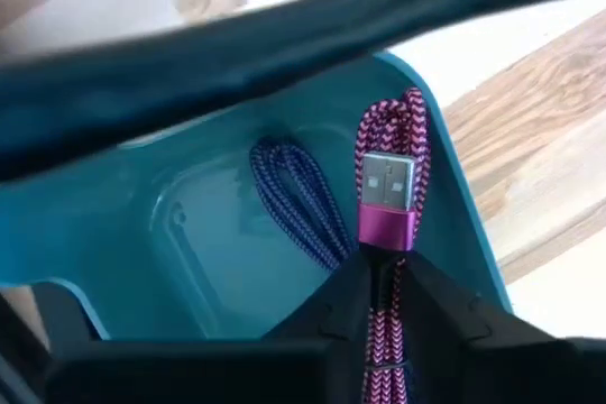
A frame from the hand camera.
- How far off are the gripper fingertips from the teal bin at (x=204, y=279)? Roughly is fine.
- 5 in.
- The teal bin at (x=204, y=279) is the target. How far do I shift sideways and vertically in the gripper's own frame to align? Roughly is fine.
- 3 in left, 2 in down.
